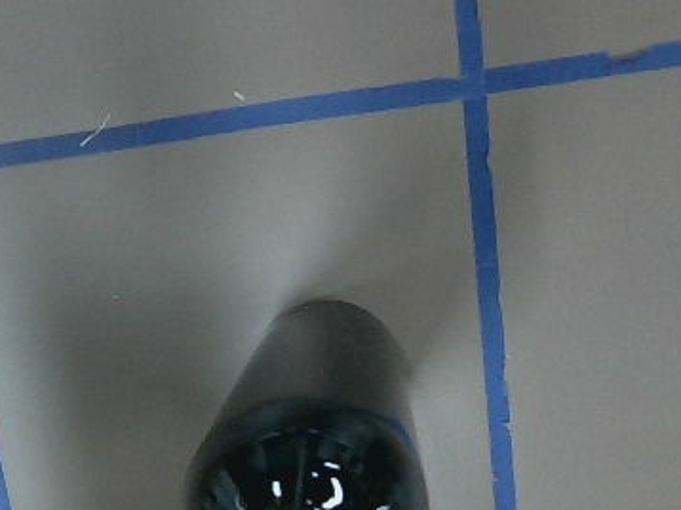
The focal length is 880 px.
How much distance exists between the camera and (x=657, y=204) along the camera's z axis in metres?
0.38

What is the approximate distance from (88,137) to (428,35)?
0.493 ft

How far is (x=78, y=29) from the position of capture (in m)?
0.37

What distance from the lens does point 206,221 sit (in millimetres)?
385

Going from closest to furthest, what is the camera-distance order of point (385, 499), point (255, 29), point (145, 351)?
1. point (385, 499)
2. point (255, 29)
3. point (145, 351)

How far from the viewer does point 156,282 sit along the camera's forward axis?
39.0 cm

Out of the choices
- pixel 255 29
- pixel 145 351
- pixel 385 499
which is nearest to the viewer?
pixel 385 499

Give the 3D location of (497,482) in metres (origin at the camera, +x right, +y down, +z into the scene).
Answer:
(0.072, 0.104, 0.398)

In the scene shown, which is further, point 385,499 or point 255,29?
point 255,29

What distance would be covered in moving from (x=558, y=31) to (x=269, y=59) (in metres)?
0.12

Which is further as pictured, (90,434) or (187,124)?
(90,434)

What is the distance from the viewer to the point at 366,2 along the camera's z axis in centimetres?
36.7

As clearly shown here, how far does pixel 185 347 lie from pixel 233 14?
14.5 cm

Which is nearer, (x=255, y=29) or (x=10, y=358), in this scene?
(x=255, y=29)

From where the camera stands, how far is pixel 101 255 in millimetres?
389

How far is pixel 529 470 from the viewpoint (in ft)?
1.30

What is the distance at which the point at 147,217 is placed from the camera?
0.39 meters

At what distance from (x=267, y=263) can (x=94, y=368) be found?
9.5 cm

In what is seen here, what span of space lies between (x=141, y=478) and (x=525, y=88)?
0.24 m

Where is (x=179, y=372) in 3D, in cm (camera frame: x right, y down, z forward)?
(-7.4, 5.3, 39.7)

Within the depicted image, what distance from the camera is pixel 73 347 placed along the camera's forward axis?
39.7 cm

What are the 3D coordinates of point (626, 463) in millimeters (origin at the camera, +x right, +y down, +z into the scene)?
(129, 94, 394)

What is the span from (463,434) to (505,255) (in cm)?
8.3
